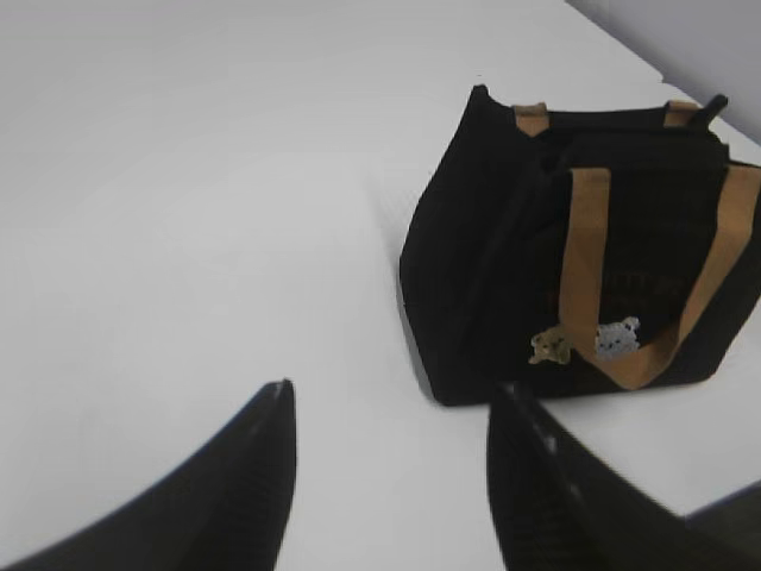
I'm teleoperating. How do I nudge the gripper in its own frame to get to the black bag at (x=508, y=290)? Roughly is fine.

Using the gripper's own axes, the move from the fingertips to the black bag at (x=508, y=290) is 76mm right, 71mm down and 244mm forward.

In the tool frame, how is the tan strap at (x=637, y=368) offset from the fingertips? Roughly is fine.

The gripper should go 174mm right, 136mm down and 260mm forward.

